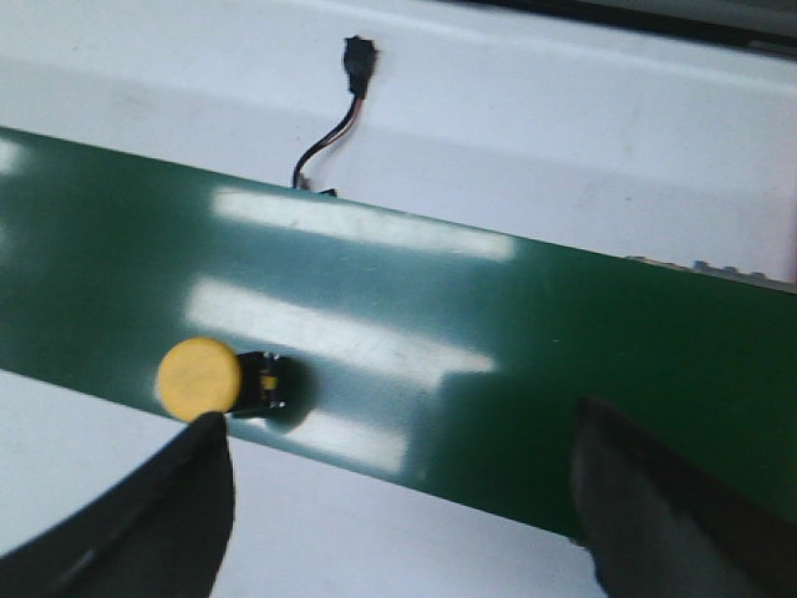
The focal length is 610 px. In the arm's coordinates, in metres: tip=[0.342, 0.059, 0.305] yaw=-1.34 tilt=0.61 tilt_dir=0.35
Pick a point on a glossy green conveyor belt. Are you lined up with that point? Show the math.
Glossy green conveyor belt: at (443, 345)
Spot straight below the gripper: (443, 442)
Offset right in the image ≈ 0.002 m
Offset up in the image ≈ 0.050 m
Image right, in the arm's axes = (cos(yaw), sin(yaw)) = (cos(-1.34), sin(-1.34)) = (0.229, -0.973)
Image up, in the arm's axes = (-sin(yaw), cos(yaw)) = (0.973, 0.229)
Move = offset right × image right + offset up × image up = 0.002 × (0.229, -0.973) + 0.050 × (0.973, 0.229) = (0.049, 0.010) m
Target = tip + move = (0.342, 0.059) + (0.049, 0.010) = (0.391, 0.069) m
Length of the move = √(0.049² + 0.010²) = 0.050 m
Lined up (within 0.02 m)? 0.050 ≥ 0.02, so no
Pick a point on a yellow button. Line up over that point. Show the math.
Yellow button: at (201, 370)
Spot straight below the gripper: (443, 442)
Offset right in the image ≈ -0.104 m
Offset up in the image ≈ 0.033 m
Image right, in the arm's axes = (cos(yaw), sin(yaw)) = (cos(-1.34), sin(-1.34)) = (0.229, -0.973)
Image up, in the arm's axes = (-sin(yaw), cos(yaw)) = (0.973, 0.229)
Move = offset right × image right + offset up × image up = -0.104 × (0.229, -0.973) + 0.033 × (0.973, 0.229) = (0.008, 0.109) m
Target = tip + move = (0.342, 0.059) + (0.008, 0.109) = (0.350, 0.168) m
Length of the move = √(0.008² + 0.109²) = 0.109 m
Already lined up (within 0.02 m)? 0.109 ≥ 0.02, so no
